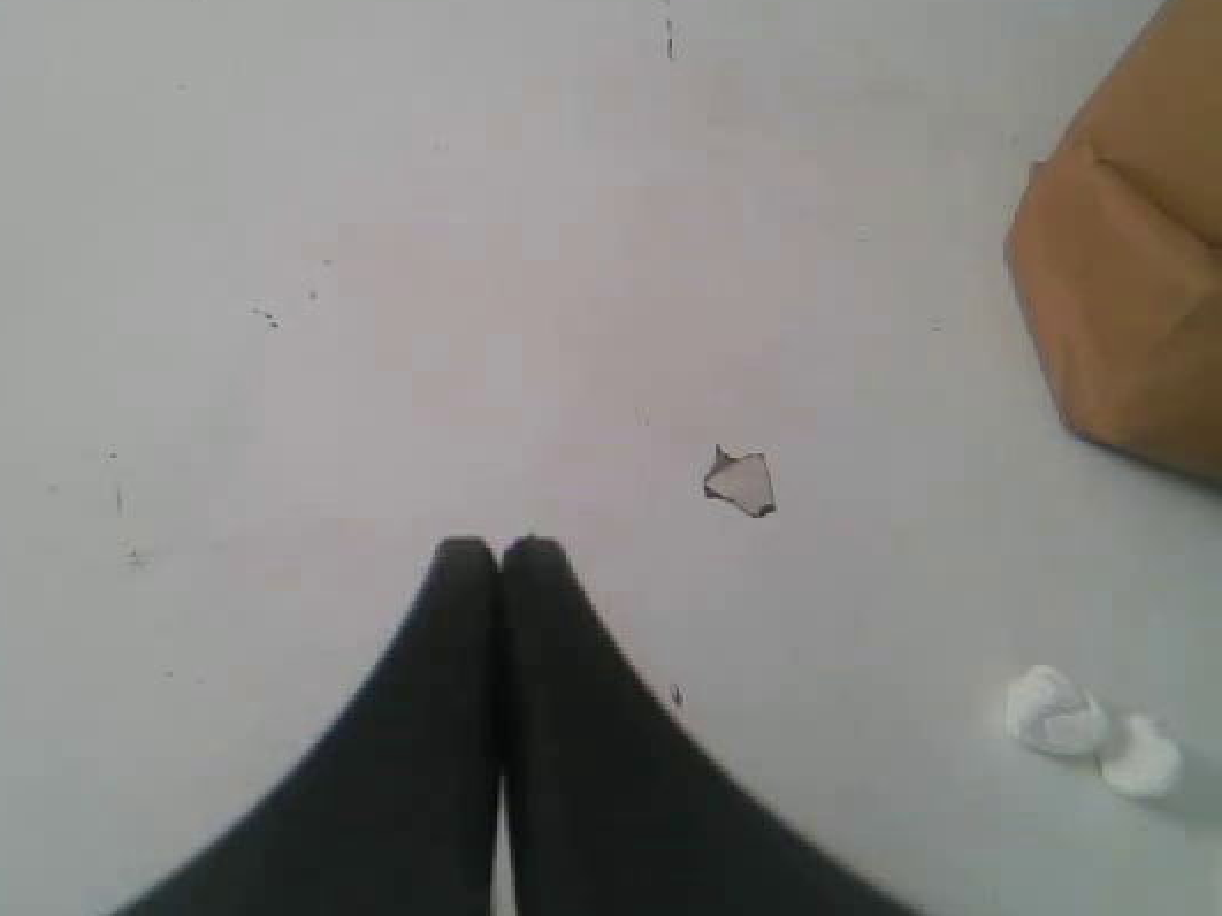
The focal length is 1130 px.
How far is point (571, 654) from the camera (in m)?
0.090
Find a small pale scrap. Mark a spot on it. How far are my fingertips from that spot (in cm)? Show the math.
Where the fingertips would meet: at (497, 621), depth ≈ 12.0 cm
Small pale scrap: at (732, 479), depth ≈ 31.6 cm
Ahead = object depth − fingertip depth = 31.6 − 12.0 = 19.6 cm
Right of the fingertips ≈ 6.8 cm
Down from the fingertips ≈ 1.3 cm
Distance = √(ahead² + right² + down²) = √(19.6² + 6.8² + 1.3²) = 20.8 cm
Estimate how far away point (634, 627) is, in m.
0.278
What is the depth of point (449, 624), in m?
0.095
